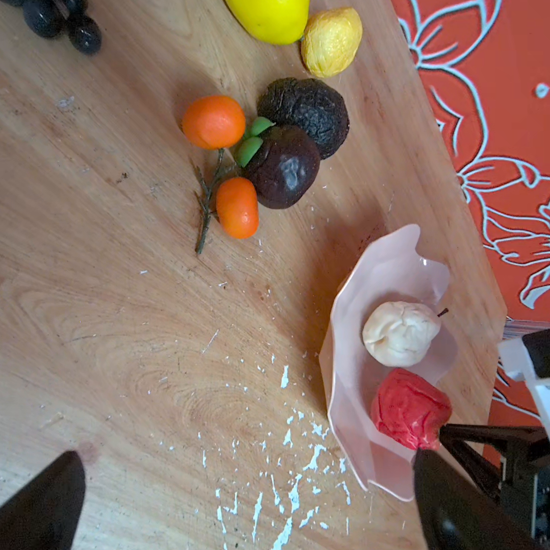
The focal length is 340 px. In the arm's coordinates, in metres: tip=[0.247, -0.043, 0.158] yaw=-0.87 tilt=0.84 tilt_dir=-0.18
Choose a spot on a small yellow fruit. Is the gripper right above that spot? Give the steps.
Small yellow fruit: pixel (331, 40)
Where the gripper would land: (85, 370)
Offset right in the image ~ 0.189 m
Offset up in the image ~ 0.252 m
Image right, in the arm's axes = (cos(yaw), sin(yaw)) = (cos(-0.87), sin(-0.87)) = (0.645, -0.764)
Image up, in the arm's axes = (-sin(yaw), cos(yaw)) = (0.764, 0.645)
Move = offset right * image right + offset up * image up = 0.189 * (0.645, -0.764) + 0.252 * (0.764, 0.645) = (0.314, 0.018) m
Target = tip + move = (0.247, -0.043) + (0.314, 0.018) = (0.561, -0.025) m
Distance to move = sqrt(0.314**2 + 0.018**2) = 0.315 m
Lined up (within 0.02 m)? 0.315 >= 0.02, so no
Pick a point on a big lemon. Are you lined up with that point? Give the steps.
Big lemon: pixel (265, 9)
Where the gripper would land: (85, 370)
Offset right in the image ~ 0.111 m
Offset up in the image ~ 0.242 m
Image right, in the arm's axes = (cos(yaw), sin(yaw)) = (cos(-0.87), sin(-0.87)) = (0.645, -0.764)
Image up, in the arm's axes = (-sin(yaw), cos(yaw)) = (0.764, 0.645)
Move = offset right * image right + offset up * image up = 0.111 * (0.645, -0.764) + 0.242 * (0.764, 0.645) = (0.256, 0.071) m
Target = tip + move = (0.247, -0.043) + (0.256, 0.071) = (0.503, 0.028) m
Distance to move = sqrt(0.256**2 + 0.071**2) = 0.266 m
Lined up (within 0.02 m)? 0.266 >= 0.02, so no
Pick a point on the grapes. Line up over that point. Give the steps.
Grapes: pixel (49, 15)
Where the gripper would land: (85, 370)
Offset right in the image ~ -0.026 m
Offset up in the image ~ 0.184 m
Image right, in the arm's axes = (cos(yaw), sin(yaw)) = (cos(-0.87), sin(-0.87)) = (0.645, -0.764)
Image up, in the arm's axes = (-sin(yaw), cos(yaw)) = (0.764, 0.645)
Move = offset right * image right + offset up * image up = -0.026 * (0.645, -0.764) + 0.184 * (0.764, 0.645) = (0.124, 0.139) m
Target = tip + move = (0.247, -0.043) + (0.124, 0.139) = (0.371, 0.096) m
Distance to move = sqrt(0.124**2 + 0.139**2) = 0.186 m
Lined up before the move (within 0.02 m)? 0.186 >= 0.02, so no
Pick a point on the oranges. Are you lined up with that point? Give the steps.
Oranges: pixel (213, 122)
Where the gripper would land: (85, 370)
Offset right in the image ~ 0.066 m
Offset up in the image ~ 0.150 m
Image right, in the arm's axes = (cos(yaw), sin(yaw)) = (cos(-0.87), sin(-0.87)) = (0.645, -0.764)
Image up, in the arm's axes = (-sin(yaw), cos(yaw)) = (0.764, 0.645)
Move = offset right * image right + offset up * image up = 0.066 * (0.645, -0.764) + 0.150 * (0.764, 0.645) = (0.157, 0.046) m
Target = tip + move = (0.247, -0.043) + (0.157, 0.046) = (0.404, 0.003) m
Distance to move = sqrt(0.157**2 + 0.046**2) = 0.164 m
Lined up (within 0.02 m)? 0.164 >= 0.02, so no
